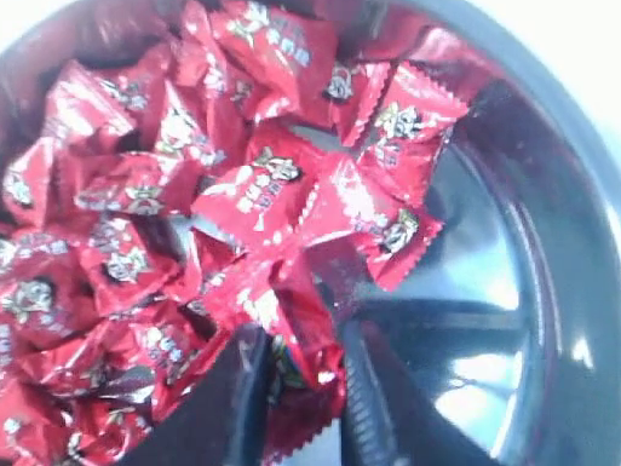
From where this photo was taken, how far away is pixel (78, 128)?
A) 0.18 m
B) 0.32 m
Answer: A) 0.18 m
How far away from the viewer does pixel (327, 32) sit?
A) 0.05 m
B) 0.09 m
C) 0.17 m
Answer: C) 0.17 m
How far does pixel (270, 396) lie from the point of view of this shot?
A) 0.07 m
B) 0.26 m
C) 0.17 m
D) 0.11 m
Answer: D) 0.11 m
